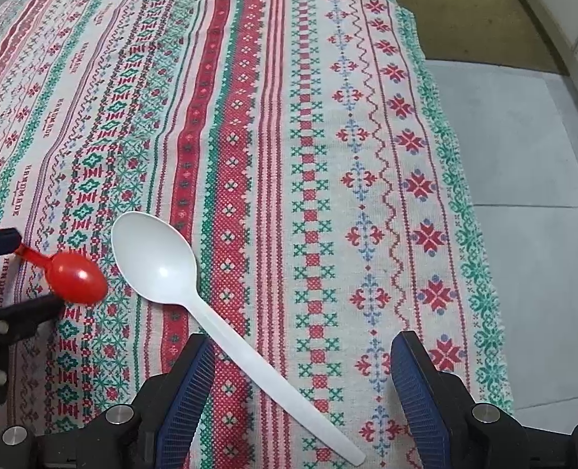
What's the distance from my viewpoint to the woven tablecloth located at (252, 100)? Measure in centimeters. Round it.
19

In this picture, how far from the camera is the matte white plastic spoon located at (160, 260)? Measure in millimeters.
158

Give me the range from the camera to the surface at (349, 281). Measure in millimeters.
143

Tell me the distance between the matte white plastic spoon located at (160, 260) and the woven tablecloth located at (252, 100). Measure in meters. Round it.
0.10

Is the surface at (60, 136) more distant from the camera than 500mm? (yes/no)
no

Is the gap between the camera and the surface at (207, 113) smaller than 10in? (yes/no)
yes

